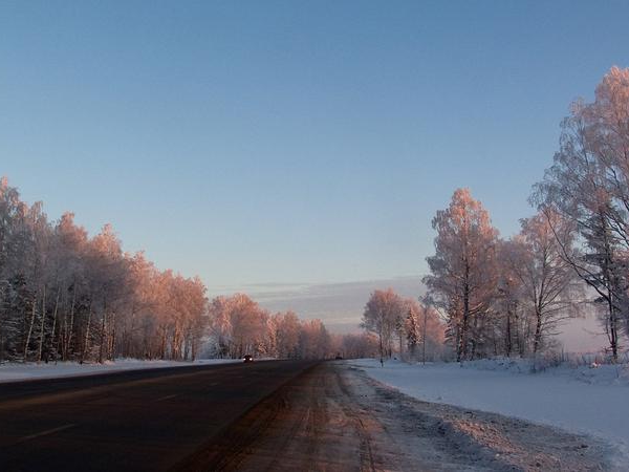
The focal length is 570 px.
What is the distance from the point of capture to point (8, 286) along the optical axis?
52221mm

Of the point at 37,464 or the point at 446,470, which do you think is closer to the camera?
the point at 37,464

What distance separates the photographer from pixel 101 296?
182 feet

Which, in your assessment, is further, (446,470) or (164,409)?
(164,409)

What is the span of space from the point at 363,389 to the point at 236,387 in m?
6.06

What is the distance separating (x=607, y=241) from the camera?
93.2ft

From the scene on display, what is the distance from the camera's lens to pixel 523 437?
11.5 metres

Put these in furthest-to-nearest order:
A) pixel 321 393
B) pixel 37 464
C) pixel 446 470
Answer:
pixel 321 393 → pixel 446 470 → pixel 37 464

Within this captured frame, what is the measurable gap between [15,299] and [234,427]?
49852 millimetres

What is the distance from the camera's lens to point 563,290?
48270 mm

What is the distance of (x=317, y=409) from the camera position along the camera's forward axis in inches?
656

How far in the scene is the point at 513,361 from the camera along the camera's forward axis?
114 feet

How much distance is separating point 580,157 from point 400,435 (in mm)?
22587

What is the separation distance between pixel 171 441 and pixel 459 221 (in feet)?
154

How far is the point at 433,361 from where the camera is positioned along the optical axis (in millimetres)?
67839

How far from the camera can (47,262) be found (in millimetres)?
47785

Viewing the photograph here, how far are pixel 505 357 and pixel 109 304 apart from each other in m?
37.6

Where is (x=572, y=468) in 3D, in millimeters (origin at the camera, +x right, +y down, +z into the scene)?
(3757, 3382, 8511)

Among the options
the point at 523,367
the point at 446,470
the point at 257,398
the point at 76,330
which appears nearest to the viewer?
the point at 446,470

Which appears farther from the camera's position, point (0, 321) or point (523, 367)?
point (0, 321)

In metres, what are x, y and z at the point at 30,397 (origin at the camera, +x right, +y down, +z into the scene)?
(-8.23, 4.67, 16.35)

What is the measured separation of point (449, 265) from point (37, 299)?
37.6 meters

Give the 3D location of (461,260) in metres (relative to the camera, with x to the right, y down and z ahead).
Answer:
(13.42, 2.25, 52.97)
